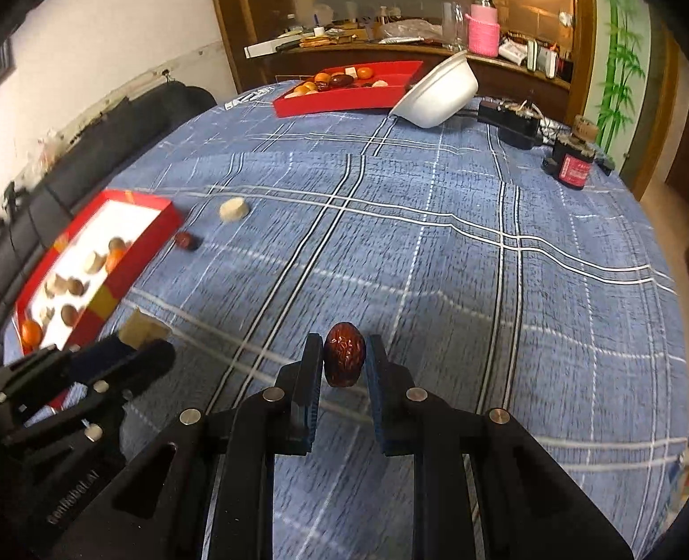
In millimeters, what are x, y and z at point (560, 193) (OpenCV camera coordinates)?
(244, -97, 225)

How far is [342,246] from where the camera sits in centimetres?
21.0

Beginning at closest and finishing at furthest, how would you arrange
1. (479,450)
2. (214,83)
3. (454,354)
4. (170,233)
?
(479,450), (454,354), (170,233), (214,83)

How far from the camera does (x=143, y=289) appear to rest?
0.674 ft

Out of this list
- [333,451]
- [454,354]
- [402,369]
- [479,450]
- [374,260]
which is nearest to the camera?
[479,450]

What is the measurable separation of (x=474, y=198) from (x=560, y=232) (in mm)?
91

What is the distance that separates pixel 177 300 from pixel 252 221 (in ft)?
0.32

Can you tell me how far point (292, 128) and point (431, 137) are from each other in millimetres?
206

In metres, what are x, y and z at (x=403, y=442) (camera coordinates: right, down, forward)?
(0.017, 0.046, 0.067)

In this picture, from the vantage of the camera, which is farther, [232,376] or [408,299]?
[408,299]

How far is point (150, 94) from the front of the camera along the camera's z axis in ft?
2.66

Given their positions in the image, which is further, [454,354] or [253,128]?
[253,128]

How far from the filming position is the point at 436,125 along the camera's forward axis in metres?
0.30

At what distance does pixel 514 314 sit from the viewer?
0.16 meters

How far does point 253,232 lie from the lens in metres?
0.23

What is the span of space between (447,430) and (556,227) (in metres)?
0.23

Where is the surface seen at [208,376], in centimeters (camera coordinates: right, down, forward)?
(-8.8, 6.3, 15.4)

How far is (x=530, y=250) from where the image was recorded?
0.18m

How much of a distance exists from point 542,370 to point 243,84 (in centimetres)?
160.5

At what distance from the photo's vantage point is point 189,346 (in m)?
0.17

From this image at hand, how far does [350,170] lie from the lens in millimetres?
267

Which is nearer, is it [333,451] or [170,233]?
[333,451]

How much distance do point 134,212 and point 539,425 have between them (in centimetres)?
47.1
